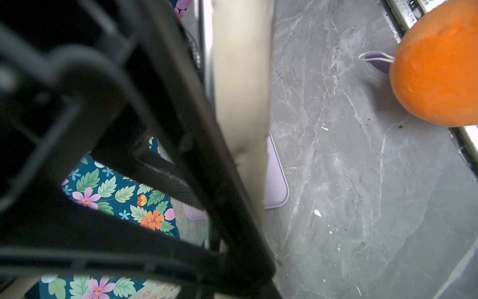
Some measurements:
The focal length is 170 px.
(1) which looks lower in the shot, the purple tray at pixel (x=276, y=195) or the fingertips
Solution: the fingertips
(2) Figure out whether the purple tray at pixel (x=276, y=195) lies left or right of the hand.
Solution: right
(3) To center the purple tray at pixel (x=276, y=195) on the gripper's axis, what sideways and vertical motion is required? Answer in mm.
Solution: right 106 millimetres and down 156 millimetres
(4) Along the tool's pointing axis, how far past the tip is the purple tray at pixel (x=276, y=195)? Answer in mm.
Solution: approximately 222 millimetres
